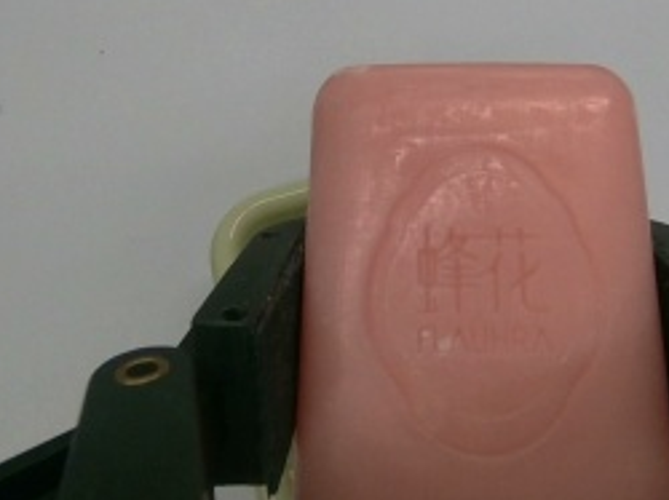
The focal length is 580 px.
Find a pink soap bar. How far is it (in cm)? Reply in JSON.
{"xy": [483, 418], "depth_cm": 7.6}
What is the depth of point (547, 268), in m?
0.08
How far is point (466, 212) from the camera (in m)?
0.08
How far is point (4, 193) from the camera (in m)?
0.21
